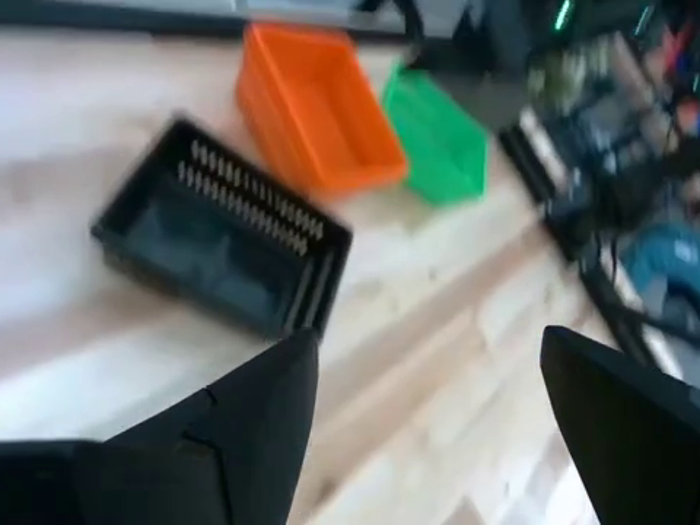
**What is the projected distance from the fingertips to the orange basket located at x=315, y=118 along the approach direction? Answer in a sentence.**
In the pointing direction, the distance still to close between the jaws and the orange basket located at x=315, y=118 is 42 cm.

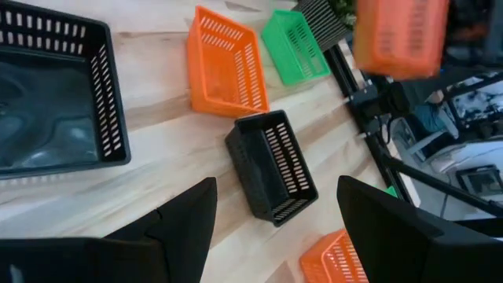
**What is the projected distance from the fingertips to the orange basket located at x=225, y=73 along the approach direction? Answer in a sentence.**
In the pointing direction, the distance still to close between the jaws and the orange basket located at x=225, y=73 is 36 cm.

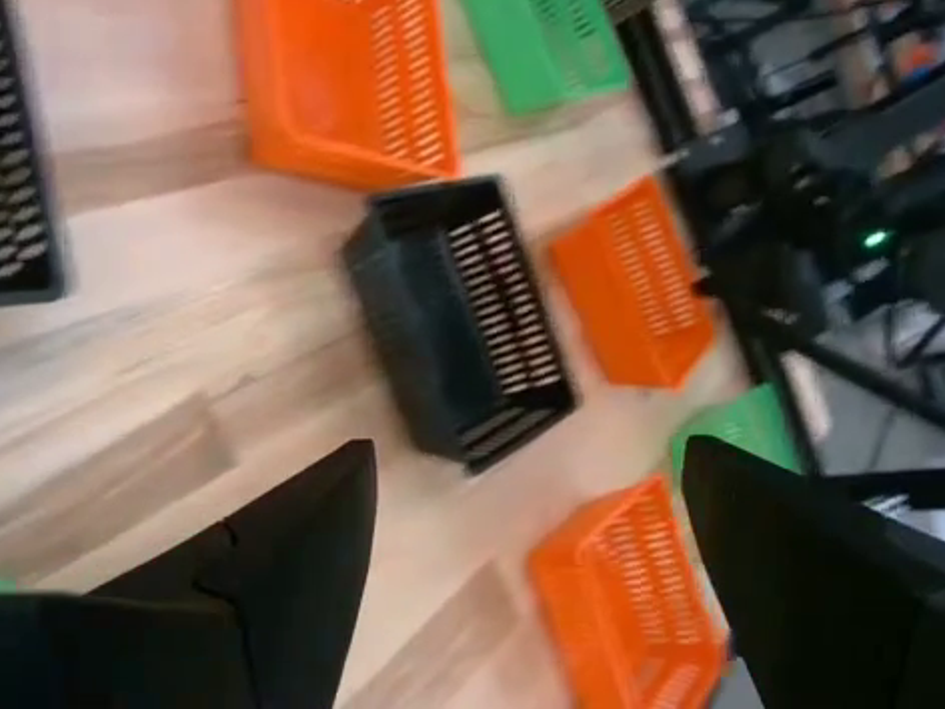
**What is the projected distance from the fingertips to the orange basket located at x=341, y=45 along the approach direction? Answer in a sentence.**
In the pointing direction, the distance still to close between the jaws and the orange basket located at x=341, y=45 is 35 cm.

